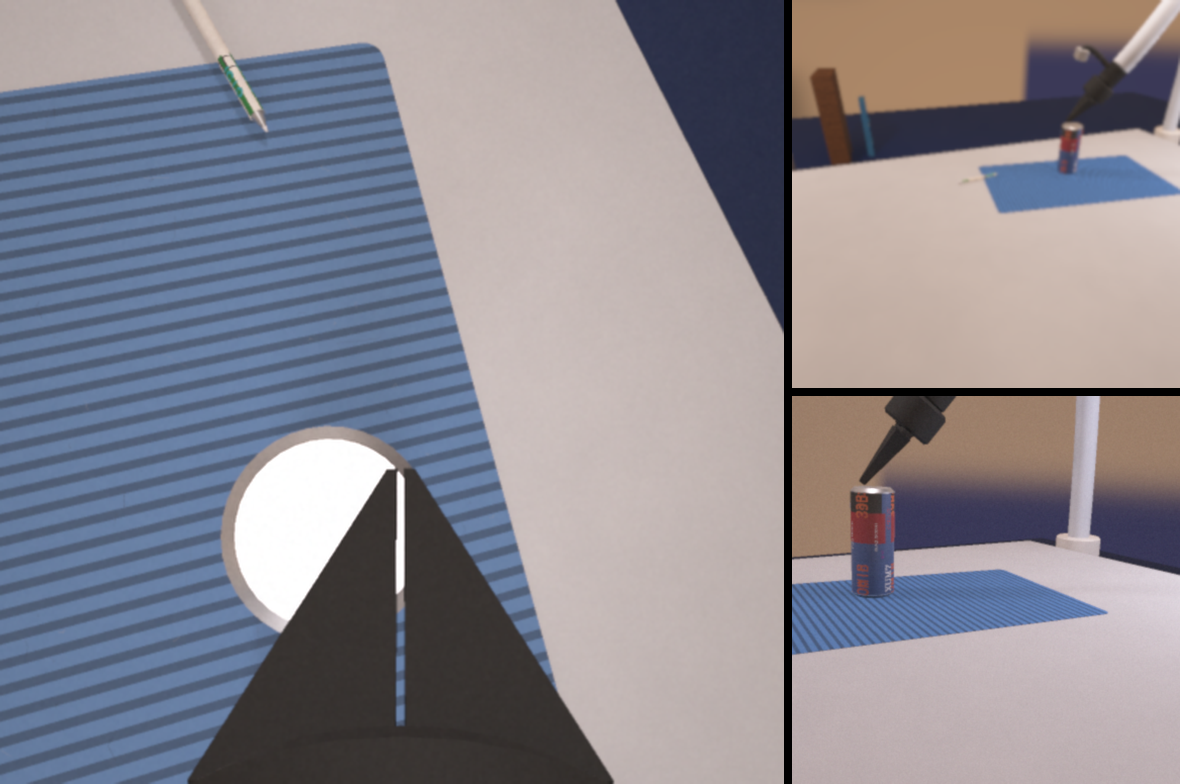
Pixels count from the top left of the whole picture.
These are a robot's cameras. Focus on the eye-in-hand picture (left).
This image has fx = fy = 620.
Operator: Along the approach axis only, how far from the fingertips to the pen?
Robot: approximately 8.9 in
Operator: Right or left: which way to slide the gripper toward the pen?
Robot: left
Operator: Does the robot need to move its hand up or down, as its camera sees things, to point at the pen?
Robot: up
